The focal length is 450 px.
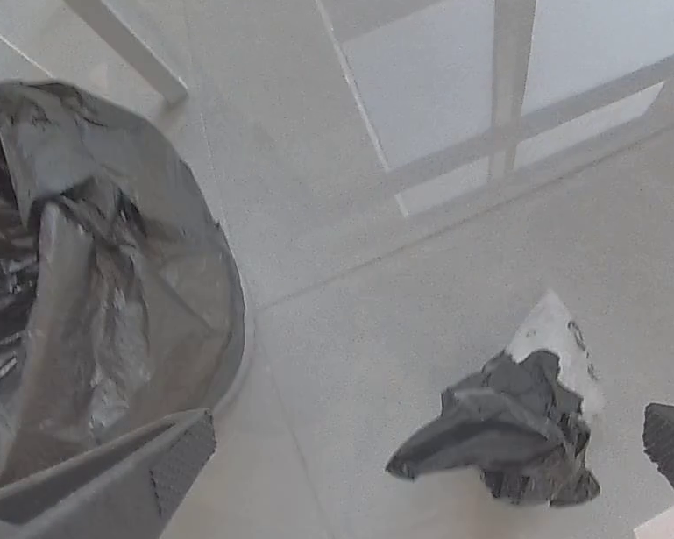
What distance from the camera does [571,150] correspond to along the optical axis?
1.167 feet

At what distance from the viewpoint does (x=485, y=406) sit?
202 mm

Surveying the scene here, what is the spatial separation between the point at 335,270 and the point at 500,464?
22.6 centimetres

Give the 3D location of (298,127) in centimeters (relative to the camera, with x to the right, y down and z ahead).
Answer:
(-4.1, -13.9, 43.9)

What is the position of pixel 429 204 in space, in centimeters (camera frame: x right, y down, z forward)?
(8.0, -5.6, 38.5)

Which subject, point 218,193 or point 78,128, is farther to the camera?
point 218,193

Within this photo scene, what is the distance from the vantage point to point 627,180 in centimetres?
33.6

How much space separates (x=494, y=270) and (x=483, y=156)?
0.341 ft

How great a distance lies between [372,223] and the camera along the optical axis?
1.303 ft

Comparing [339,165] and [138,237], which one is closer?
[138,237]

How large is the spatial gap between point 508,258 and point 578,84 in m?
0.185

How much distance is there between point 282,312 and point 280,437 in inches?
4.21

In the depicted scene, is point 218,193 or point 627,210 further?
point 218,193

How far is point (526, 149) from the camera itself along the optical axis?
0.368 m

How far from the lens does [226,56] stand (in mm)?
487

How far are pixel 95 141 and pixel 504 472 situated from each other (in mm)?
275

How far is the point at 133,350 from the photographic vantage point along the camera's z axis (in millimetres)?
210

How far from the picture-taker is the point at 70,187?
7.66 inches

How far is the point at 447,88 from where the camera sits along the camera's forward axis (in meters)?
0.401

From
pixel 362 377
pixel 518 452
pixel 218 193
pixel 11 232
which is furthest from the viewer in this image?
pixel 218 193

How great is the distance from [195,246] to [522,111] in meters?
0.308

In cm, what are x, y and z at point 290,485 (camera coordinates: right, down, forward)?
(-4.3, 18.2, 37.6)

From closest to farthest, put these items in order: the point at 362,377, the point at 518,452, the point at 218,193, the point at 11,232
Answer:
the point at 518,452
the point at 11,232
the point at 362,377
the point at 218,193
